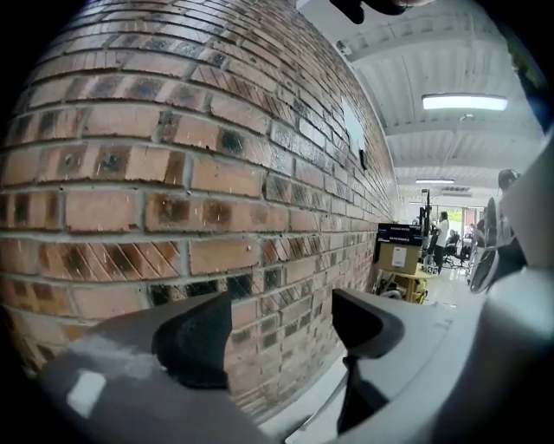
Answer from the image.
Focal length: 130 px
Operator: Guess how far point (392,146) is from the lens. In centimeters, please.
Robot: 206.2 centimeters.
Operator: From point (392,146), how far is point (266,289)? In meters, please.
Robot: 3.574 meters.
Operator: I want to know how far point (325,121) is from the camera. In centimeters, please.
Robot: 34.1 centimeters.
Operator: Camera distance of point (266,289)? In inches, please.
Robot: 9.5 inches.
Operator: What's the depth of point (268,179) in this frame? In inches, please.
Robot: 9.0 inches.
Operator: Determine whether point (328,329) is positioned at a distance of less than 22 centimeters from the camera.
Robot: No.
